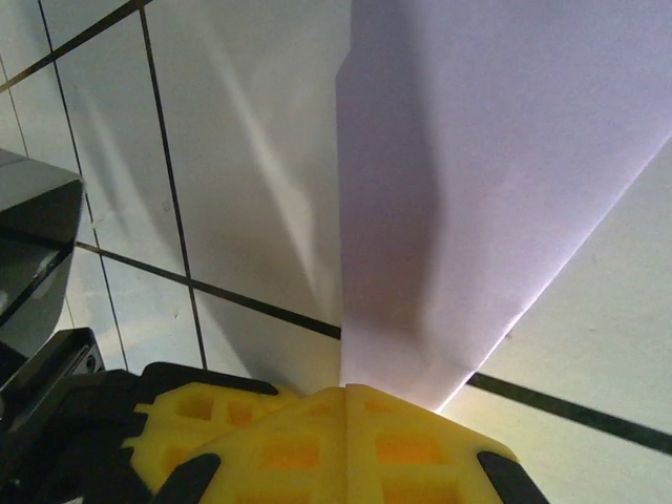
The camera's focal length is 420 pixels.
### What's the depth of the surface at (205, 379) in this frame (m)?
about 0.123 meters

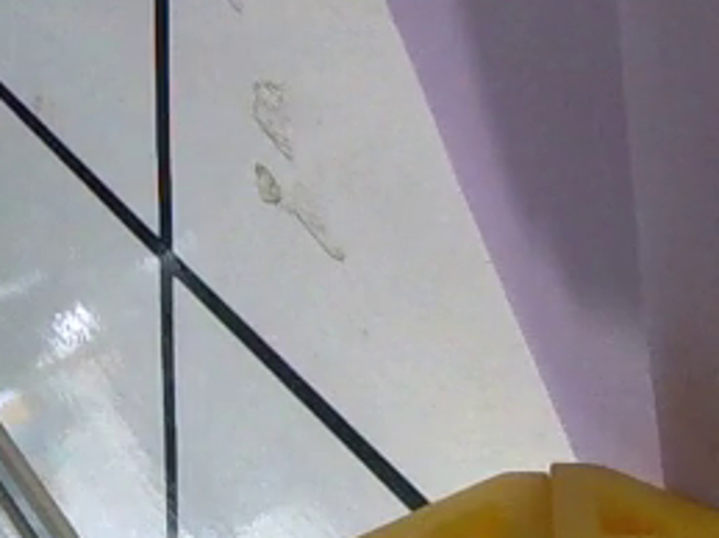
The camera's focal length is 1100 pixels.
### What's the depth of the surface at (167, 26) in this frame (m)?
about 0.149 meters

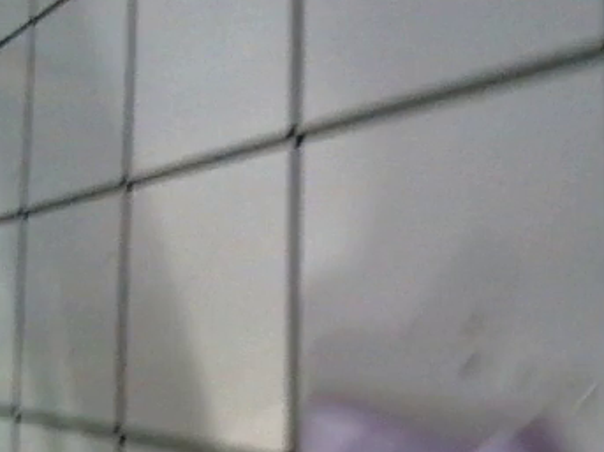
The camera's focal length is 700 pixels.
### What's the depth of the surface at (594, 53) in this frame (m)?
about 0.150 meters

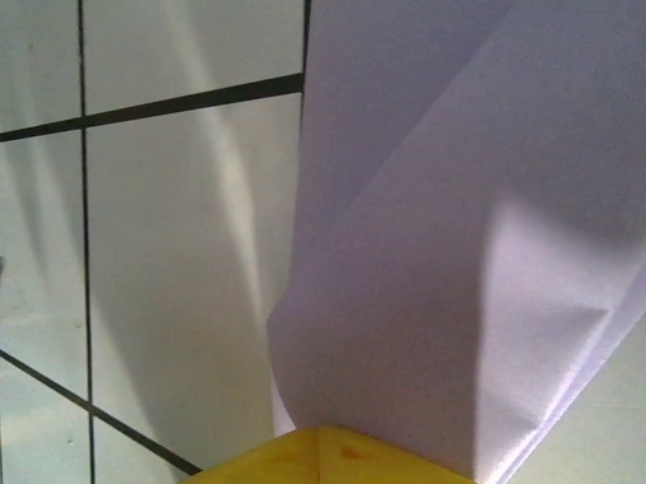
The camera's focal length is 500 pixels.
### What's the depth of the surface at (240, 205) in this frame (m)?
about 0.119 meters

